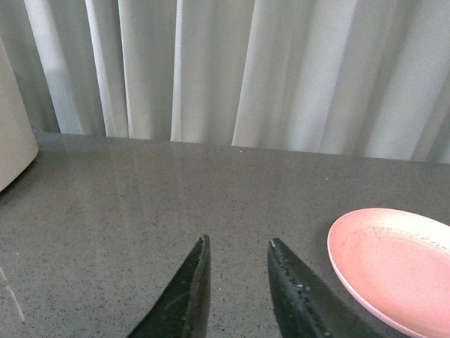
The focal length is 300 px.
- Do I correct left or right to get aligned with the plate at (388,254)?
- Right
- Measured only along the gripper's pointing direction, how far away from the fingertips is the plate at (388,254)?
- About 23.9 cm
